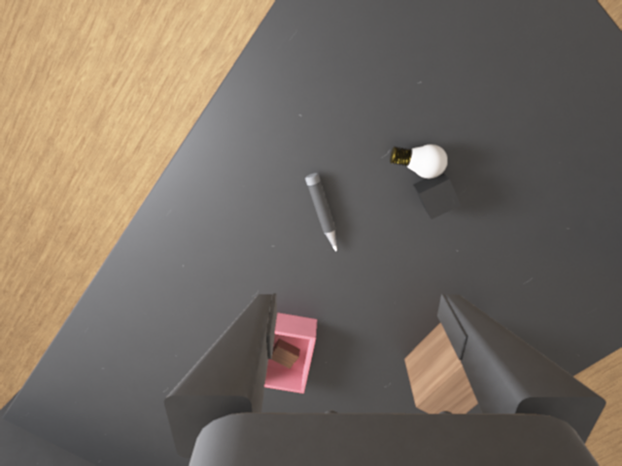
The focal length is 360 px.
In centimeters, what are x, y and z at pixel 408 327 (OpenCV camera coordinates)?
(11.9, 11.6, 43.8)

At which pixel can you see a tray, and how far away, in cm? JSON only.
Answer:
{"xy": [295, 372], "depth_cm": 47.2}

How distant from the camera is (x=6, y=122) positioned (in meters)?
1.261

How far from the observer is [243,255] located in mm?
409

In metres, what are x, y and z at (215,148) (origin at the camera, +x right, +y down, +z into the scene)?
(-0.096, -0.085, 0.358)

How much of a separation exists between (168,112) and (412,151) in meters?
1.107

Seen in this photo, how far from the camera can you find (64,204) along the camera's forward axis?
1.382m

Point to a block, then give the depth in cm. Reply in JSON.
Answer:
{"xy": [438, 376], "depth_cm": 38.7}

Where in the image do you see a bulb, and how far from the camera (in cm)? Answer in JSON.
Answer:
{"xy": [421, 159], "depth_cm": 32.5}

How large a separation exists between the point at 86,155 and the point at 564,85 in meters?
1.431

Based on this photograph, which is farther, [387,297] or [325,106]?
[387,297]

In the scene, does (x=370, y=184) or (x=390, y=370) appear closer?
(x=370, y=184)

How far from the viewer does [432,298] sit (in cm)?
41.8

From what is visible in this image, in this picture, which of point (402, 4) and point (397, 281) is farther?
point (397, 281)

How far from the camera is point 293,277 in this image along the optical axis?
41.7cm

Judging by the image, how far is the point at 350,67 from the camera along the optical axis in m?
0.320

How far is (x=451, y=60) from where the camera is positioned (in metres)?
0.313

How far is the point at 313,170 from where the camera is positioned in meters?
0.362

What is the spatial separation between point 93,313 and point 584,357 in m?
0.617

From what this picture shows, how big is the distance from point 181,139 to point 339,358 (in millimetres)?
1047

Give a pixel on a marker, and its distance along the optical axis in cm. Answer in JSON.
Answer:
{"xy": [322, 207], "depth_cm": 36.4}
